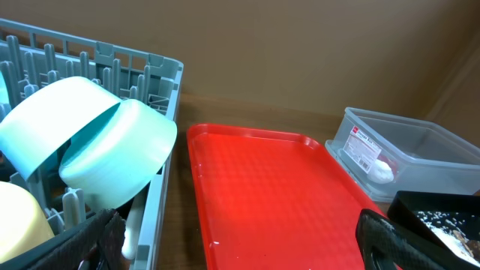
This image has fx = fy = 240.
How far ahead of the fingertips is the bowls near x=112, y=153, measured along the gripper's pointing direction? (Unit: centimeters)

9.6cm.

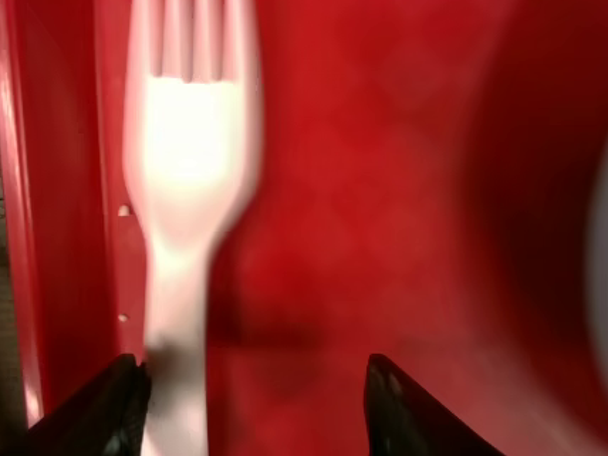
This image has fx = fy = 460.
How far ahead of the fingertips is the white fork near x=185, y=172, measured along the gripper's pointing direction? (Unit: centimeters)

1.6cm.

